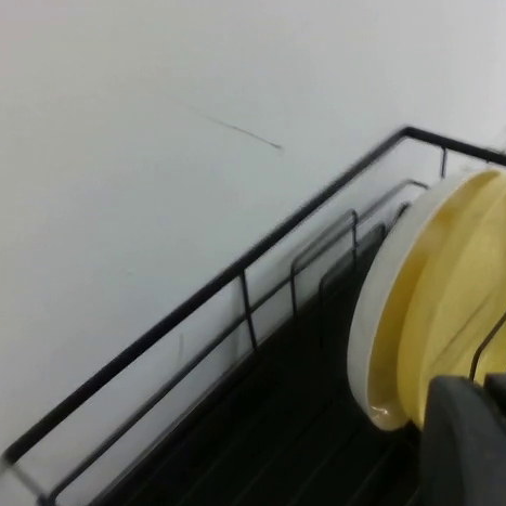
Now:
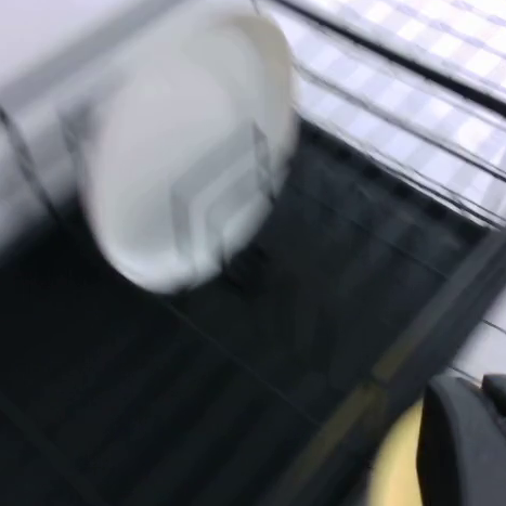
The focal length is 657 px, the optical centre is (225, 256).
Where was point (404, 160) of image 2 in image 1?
out of view
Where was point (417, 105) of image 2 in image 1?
out of view
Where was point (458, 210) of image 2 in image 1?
out of view
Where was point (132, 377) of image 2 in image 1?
out of view
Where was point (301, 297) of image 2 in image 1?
out of view
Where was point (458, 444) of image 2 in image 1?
on the gripper
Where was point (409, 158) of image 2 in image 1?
out of view
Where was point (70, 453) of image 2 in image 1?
out of view
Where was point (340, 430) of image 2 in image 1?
out of view
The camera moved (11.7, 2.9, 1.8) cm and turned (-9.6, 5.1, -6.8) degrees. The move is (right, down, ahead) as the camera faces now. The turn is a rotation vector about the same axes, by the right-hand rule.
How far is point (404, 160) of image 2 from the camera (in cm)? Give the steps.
Same point in image 1: out of view, so can't triangulate
Depth ~ 60.4 cm
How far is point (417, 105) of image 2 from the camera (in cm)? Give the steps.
Same point in image 1: out of view, so can't triangulate
Depth ~ 65.1 cm
